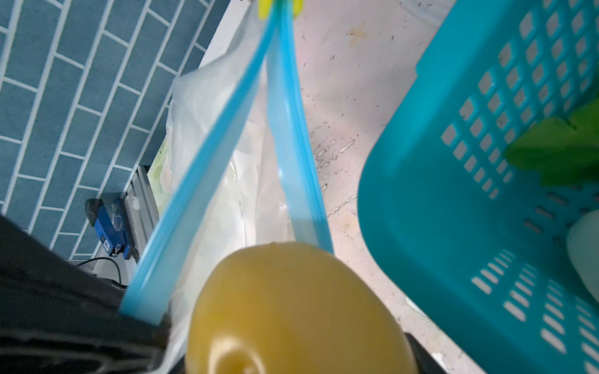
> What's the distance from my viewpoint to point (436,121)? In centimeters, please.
About 9.9 cm.
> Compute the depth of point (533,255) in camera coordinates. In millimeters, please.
Somewhere near 138 mm.
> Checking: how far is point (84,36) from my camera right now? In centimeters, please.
Its depth is about 40.5 cm.
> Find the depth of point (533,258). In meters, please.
Approximately 0.138 m.
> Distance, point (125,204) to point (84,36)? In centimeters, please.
It comes to 30.1 cm.
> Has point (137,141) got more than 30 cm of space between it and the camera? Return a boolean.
true
